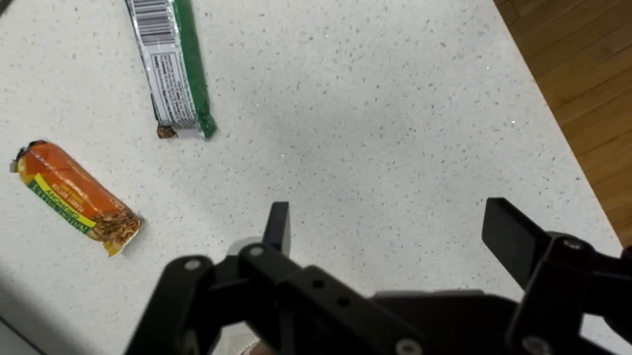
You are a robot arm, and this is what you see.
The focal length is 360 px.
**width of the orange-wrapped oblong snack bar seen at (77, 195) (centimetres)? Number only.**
4.7

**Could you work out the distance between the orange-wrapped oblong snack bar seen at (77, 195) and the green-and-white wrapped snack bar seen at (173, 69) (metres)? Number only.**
0.164

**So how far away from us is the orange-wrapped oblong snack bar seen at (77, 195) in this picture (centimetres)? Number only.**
33.9

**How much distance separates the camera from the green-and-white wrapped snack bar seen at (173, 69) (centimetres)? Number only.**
27.6

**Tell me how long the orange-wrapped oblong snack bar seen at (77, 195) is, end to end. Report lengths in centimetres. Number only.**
12.9

